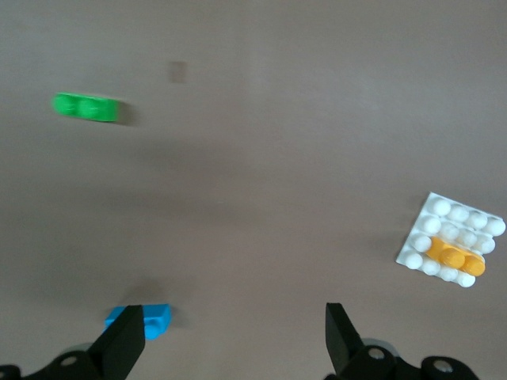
If a pan meant to centre the yellow block @ (456,257) went the right way but far too far, which edge of the view would the yellow block @ (456,257) drift toward, left or right? Answer: left
Working rightmost-first in the camera view, which should be grasped before the other, the yellow block @ (456,257) or the green brick @ (81,106)? Answer: the yellow block
Which side edge of the frame is the green brick @ (81,106) closest to: right or left? Answer: left
